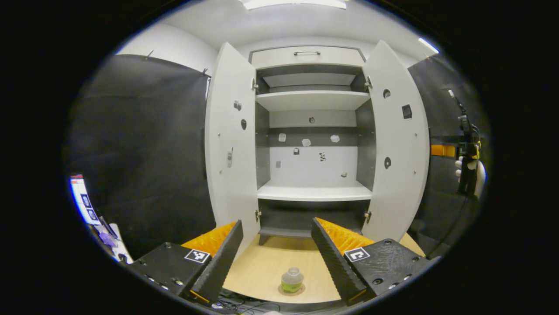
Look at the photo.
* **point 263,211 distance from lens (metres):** 0.610
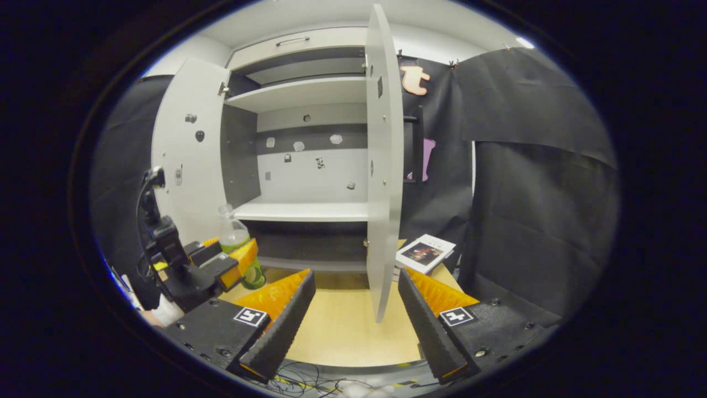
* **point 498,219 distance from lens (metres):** 0.688
